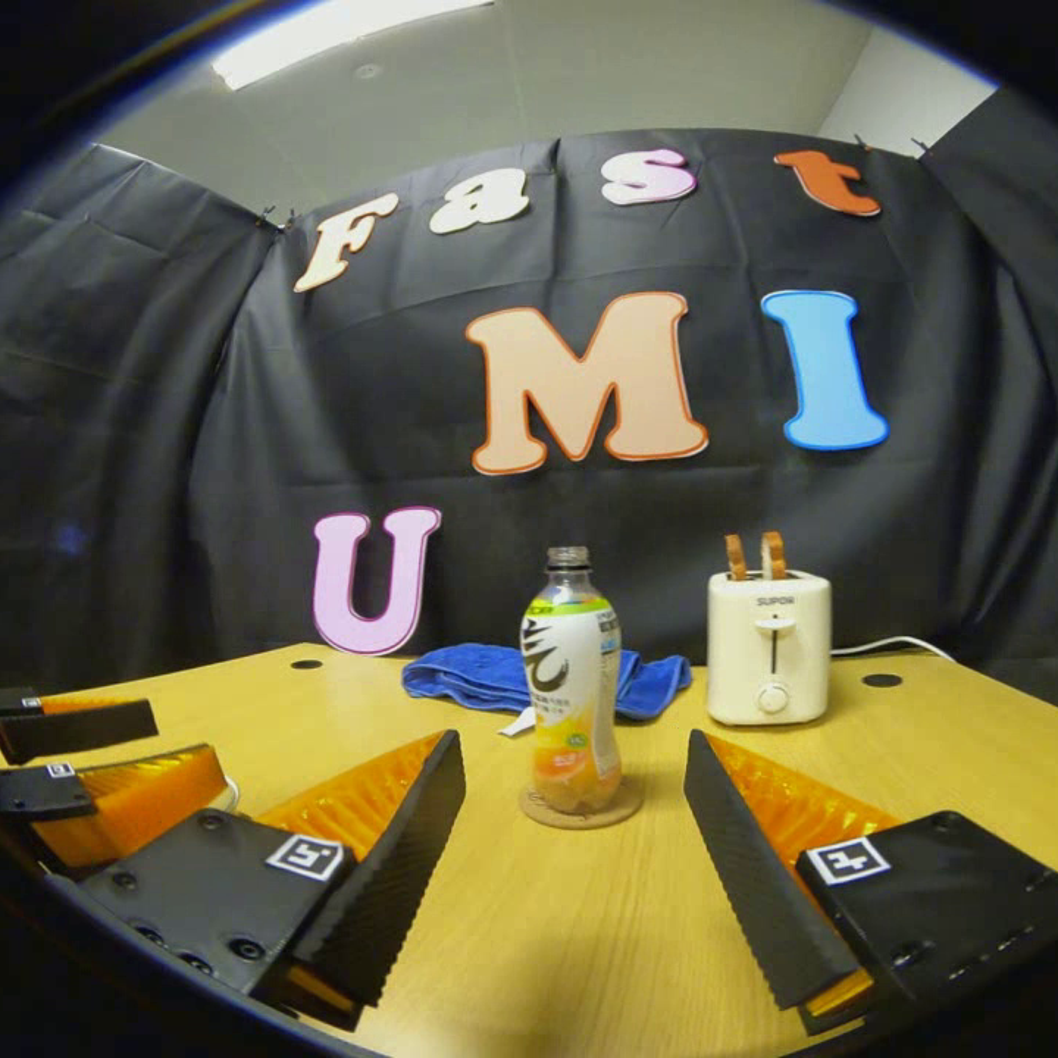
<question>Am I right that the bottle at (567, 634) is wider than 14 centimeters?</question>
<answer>nope</answer>
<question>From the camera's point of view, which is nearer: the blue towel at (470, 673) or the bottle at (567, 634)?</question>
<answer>the bottle</answer>
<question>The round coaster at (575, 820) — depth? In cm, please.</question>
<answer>28.6 centimeters</answer>
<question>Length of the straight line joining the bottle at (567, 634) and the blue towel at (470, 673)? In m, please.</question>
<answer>0.355 meters</answer>
